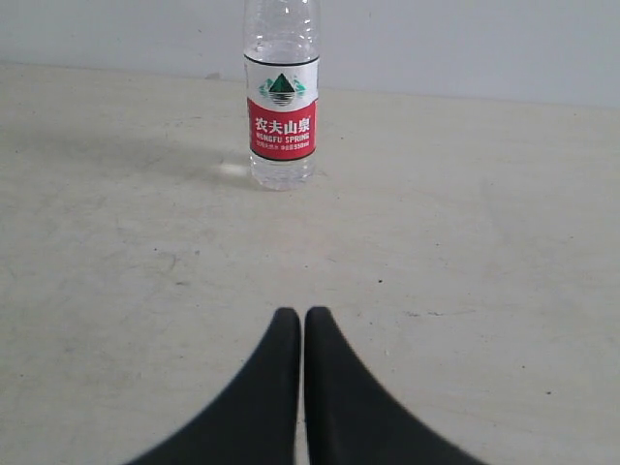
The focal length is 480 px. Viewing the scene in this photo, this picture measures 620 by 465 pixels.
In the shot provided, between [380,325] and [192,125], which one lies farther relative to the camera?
[192,125]

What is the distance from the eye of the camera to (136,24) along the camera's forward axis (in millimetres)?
647

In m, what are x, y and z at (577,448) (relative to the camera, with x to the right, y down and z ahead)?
(0.150, 0.131, 0.269)

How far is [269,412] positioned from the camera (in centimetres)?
7.2

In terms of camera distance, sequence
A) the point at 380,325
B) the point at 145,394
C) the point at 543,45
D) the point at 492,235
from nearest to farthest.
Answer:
the point at 145,394 < the point at 380,325 < the point at 492,235 < the point at 543,45

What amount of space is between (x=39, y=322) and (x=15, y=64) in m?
0.537

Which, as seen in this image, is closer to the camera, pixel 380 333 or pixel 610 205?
pixel 380 333

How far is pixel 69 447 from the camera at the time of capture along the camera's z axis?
0.262 m

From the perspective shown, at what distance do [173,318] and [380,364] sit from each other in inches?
5.70

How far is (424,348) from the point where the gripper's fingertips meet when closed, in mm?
222

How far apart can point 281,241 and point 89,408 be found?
18.5 cm

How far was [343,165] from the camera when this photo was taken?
507mm

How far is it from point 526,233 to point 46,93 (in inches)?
23.54

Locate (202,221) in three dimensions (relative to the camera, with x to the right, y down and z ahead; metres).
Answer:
(-0.093, 0.007, 0.422)

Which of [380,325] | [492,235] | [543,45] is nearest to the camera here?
[380,325]

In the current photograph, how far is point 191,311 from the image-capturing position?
0.340 meters

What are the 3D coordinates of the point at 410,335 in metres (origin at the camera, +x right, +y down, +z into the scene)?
(0.070, 0.084, 0.328)

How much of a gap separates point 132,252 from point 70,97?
33.8 cm

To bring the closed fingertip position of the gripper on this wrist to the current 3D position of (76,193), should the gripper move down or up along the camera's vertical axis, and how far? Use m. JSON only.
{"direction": "up", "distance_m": 0.051}

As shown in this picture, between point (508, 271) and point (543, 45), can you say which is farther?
point (543, 45)

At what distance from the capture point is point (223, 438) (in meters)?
0.064

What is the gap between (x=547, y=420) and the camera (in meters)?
0.281

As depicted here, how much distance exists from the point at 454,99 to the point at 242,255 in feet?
1.345

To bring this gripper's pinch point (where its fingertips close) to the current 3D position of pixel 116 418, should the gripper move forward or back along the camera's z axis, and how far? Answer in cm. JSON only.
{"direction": "forward", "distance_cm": 15.5}

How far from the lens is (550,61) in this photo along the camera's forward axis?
60.2 cm

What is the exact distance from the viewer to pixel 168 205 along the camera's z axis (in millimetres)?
439

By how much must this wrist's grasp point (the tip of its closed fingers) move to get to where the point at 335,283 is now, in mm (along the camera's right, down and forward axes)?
(21, 22, 246)
